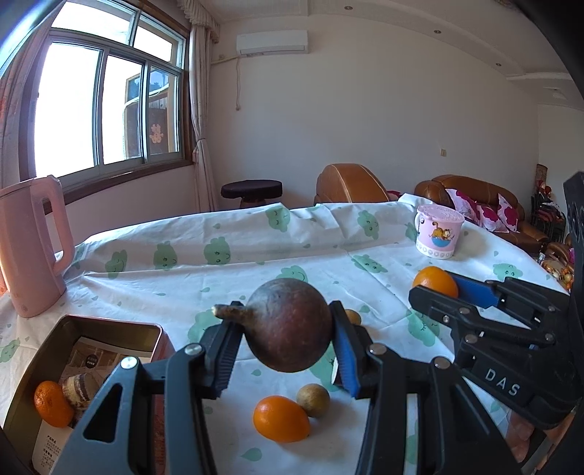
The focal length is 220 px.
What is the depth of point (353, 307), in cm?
24.8
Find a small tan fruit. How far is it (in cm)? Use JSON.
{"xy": [313, 398], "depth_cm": 13.0}
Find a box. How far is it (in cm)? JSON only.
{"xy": [149, 338], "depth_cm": 16.5}
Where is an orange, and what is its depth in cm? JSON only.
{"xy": [278, 418], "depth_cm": 11.3}
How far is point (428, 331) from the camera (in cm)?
19.6
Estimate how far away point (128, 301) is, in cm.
24.3
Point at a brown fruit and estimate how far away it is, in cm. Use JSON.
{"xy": [287, 319], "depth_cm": 9.2}
